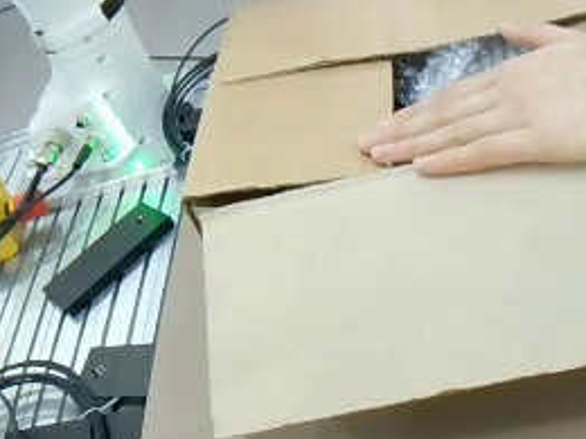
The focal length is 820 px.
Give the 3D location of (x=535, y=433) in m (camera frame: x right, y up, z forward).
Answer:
(0.123, -0.108, 0.385)

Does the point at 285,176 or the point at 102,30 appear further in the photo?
the point at 102,30

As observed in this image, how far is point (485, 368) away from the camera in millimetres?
344

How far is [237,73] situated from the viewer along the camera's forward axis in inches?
21.43

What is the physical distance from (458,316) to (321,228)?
0.086 metres

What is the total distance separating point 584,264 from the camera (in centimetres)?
35.4

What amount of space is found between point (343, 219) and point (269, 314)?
0.061 metres

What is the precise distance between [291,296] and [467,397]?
0.369ft

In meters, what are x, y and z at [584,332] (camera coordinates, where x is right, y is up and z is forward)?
(0.129, -0.048, 0.338)

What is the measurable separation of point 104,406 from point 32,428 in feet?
0.254

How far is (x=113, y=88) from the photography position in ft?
3.104

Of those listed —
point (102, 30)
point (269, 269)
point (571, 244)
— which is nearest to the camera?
point (571, 244)

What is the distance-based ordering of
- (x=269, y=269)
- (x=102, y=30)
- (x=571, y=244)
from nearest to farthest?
(x=571, y=244) → (x=269, y=269) → (x=102, y=30)

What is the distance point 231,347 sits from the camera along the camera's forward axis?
1.270 ft

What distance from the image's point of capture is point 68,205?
3.202 ft

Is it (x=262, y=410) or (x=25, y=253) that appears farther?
(x=25, y=253)

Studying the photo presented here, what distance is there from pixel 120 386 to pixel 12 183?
1.620ft

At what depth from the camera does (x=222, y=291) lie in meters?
0.405

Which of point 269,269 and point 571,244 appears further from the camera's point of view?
point 269,269

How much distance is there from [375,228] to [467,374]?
9.1cm

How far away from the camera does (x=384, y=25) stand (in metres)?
0.545

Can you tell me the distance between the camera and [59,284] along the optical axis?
84.0 cm

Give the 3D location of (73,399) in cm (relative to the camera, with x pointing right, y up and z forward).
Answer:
(-20.0, -15.5, 69.3)
